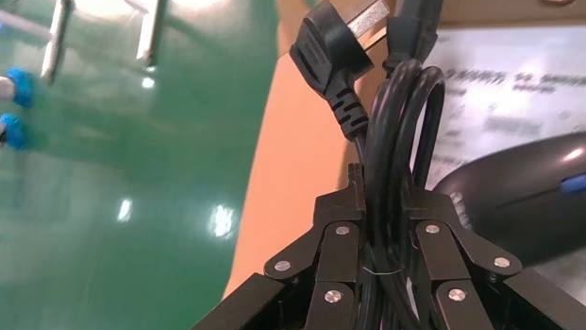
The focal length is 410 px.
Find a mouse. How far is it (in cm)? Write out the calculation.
Pixel: (542, 197)
Edge pixels: (518, 146), (558, 256)
Apparent span = sqrt((558 - 518)**2 + (256 - 146)**2) = 117 px
Actual span ~ 5.9 cm
Depth = focal length * actual span / apparent span = 410 * 5.9 / 117 = 20.7 cm
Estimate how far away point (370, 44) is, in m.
0.25
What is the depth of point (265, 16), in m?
1.42
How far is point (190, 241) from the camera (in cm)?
141.6
